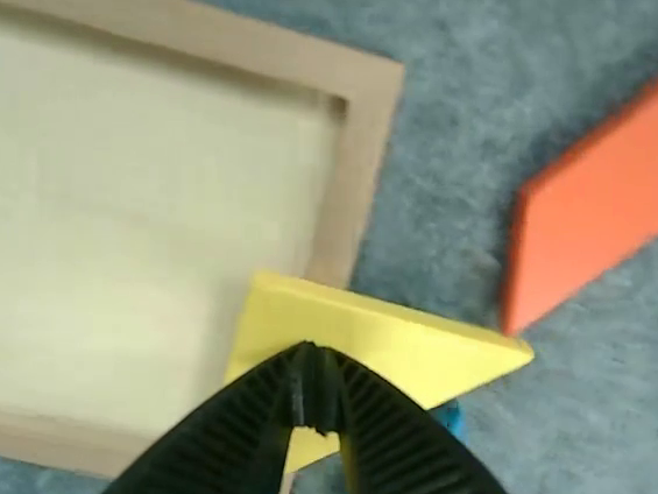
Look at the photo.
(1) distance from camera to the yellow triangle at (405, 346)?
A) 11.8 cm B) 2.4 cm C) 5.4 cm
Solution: A
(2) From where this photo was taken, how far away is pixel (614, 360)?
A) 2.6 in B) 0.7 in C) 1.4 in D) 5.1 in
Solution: D
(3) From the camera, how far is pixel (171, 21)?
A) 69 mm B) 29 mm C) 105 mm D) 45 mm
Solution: C
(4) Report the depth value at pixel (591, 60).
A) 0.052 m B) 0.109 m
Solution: B
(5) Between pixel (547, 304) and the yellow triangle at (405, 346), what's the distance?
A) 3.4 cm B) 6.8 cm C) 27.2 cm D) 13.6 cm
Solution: A
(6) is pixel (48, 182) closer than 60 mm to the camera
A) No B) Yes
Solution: A
